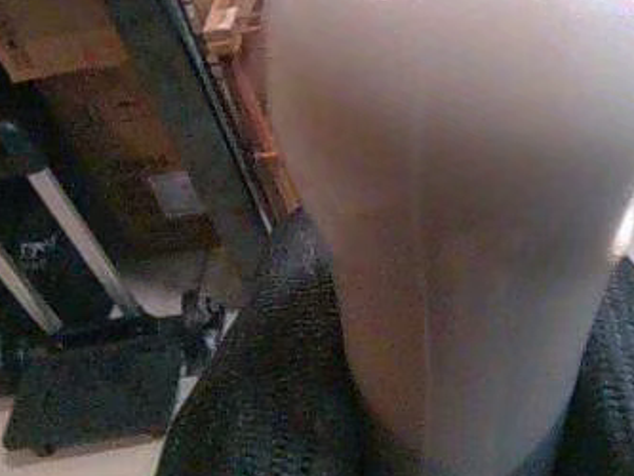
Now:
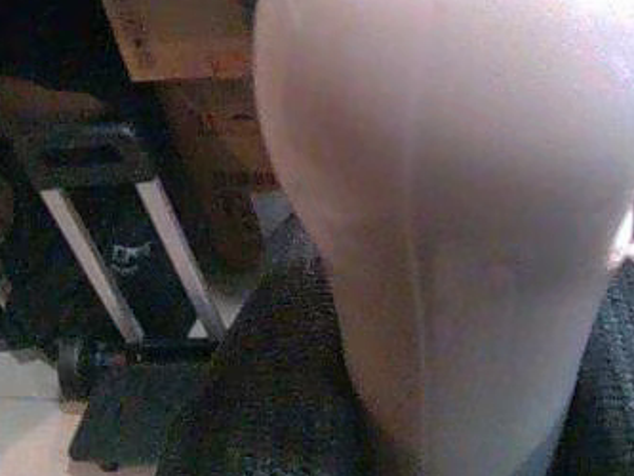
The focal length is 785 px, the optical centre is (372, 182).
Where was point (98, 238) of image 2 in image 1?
[2, 238]
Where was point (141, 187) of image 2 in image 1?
[34, 179]
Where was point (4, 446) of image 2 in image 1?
out of view
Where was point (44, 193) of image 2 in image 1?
out of view
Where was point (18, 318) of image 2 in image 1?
out of view
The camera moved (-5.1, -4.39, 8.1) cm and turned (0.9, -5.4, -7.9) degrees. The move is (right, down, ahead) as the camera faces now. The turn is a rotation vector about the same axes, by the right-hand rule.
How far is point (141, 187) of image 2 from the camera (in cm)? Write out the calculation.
Same point in image 1: (34, 179)
Lens distortion: small
Without the rotation = (34, 179) rotated by (-0.9, 5.4, 7.9) degrees = (121, 151)
Disparity in y = 151 - 187 = -36 px
Pixels from centre = 151 - 182 = -31 px
Depth = (focal length · move down - pixels from centre · move ahead) / disparity = (785 · (-4.39) - (-31) · 8.1) / (-36) = (-3446.15 - (-251.1)) / (-36) = -3195.05 / (-36) = 88.8 cm
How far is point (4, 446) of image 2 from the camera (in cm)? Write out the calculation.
Same point in image 1: out of view, so can't triangulate
Depth ≈ 108.0 cm
